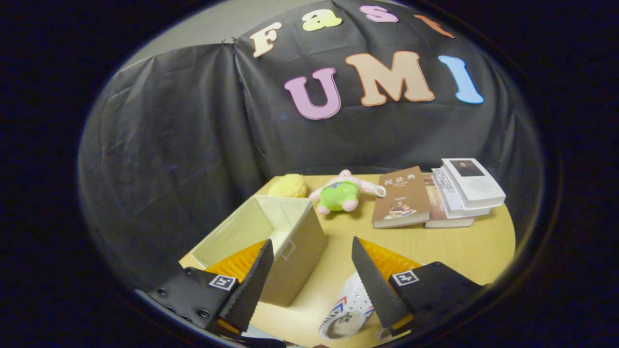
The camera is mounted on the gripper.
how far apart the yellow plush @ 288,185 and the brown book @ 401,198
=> Approx. 40.7 cm.
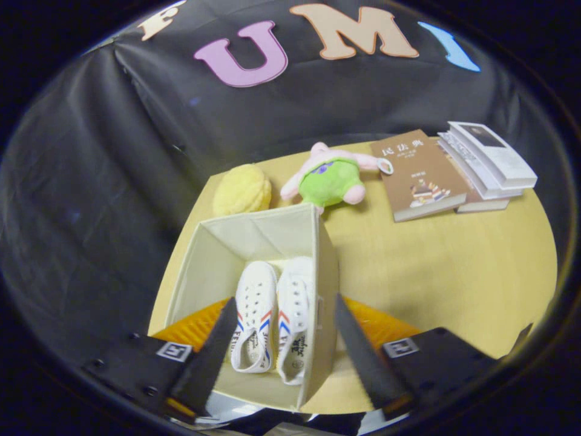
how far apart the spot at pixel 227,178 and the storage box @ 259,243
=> Approx. 26.3 cm.
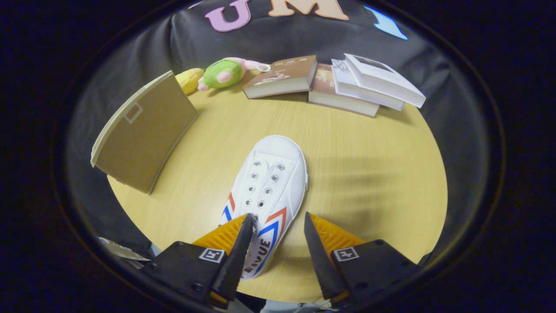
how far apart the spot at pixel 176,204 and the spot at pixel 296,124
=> Approx. 29.6 cm.
